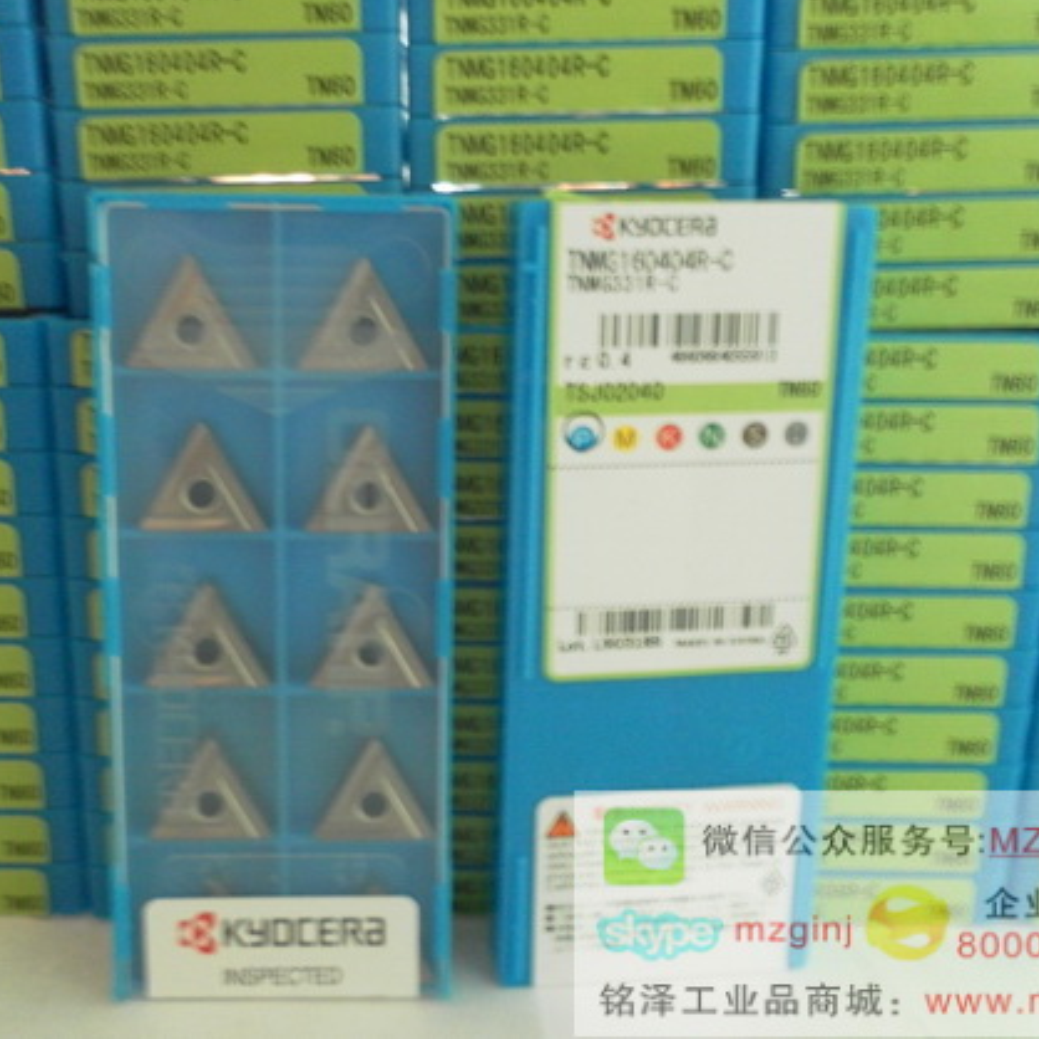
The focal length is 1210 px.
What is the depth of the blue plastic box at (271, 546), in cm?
15.6
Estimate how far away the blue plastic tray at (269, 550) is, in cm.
15.6
